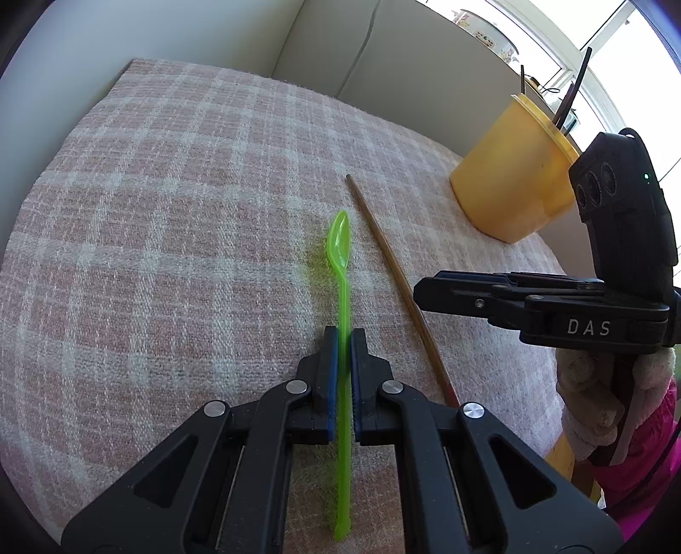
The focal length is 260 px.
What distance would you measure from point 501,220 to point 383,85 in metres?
0.32

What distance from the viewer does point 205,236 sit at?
0.374 feet

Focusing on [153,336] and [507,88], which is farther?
[507,88]

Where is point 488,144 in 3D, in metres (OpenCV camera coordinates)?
(0.149, -0.129, 0.215)

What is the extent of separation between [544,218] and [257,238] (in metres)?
0.32

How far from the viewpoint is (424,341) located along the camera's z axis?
0.15 metres

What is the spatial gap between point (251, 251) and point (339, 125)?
6.13 inches

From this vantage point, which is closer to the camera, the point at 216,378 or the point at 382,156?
the point at 216,378

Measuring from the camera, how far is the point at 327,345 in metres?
0.10

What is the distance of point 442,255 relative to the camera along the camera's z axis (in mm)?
200

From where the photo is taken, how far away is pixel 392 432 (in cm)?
6.5

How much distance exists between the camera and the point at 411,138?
0.27 m

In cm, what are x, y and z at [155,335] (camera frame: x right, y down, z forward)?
(-7.5, 2.6, 8.4)

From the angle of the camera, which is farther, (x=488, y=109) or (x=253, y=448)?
(x=488, y=109)

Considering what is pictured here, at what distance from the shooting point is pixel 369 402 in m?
0.07

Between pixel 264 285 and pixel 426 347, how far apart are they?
10.2 cm

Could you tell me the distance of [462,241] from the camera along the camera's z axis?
22.7 cm

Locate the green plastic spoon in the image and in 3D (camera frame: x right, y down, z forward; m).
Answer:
[343,298], at (0.001, 0.013, 0.129)
